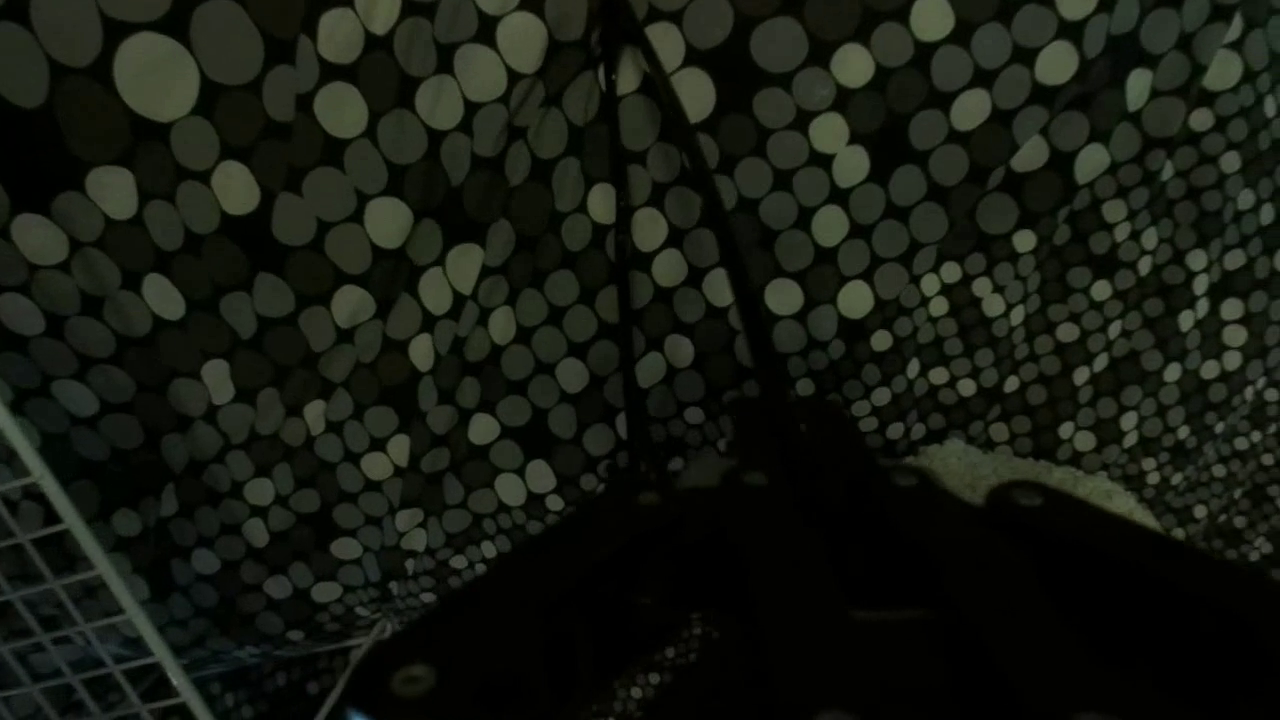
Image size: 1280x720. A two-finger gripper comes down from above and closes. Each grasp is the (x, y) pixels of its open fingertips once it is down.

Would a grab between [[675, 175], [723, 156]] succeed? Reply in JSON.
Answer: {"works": true}

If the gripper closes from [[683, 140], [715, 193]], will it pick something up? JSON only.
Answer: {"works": false, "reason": "too_narrow"}

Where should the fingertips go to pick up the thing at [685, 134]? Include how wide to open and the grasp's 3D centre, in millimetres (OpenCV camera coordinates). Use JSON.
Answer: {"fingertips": [[666, 163], [723, 142]], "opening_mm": 32, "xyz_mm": [26, -113, 394]}

